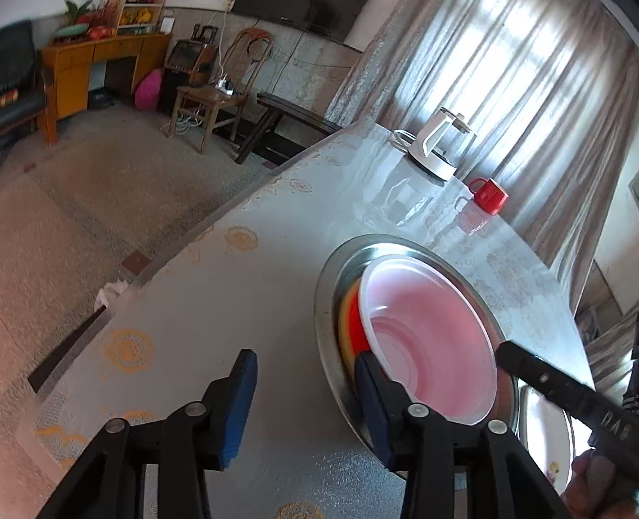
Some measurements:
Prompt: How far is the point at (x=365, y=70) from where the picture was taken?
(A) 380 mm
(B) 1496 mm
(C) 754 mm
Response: B

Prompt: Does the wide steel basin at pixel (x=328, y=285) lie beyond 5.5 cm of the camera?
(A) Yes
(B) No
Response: A

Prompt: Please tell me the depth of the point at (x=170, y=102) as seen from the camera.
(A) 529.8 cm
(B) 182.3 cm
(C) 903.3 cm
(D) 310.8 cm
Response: B

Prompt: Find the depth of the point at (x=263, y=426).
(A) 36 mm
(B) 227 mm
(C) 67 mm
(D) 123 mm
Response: D

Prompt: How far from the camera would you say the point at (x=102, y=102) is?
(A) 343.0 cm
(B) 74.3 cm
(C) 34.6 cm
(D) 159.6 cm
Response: D

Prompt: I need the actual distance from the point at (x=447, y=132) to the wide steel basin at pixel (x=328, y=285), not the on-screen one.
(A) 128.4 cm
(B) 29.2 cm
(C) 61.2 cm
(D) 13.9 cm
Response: C

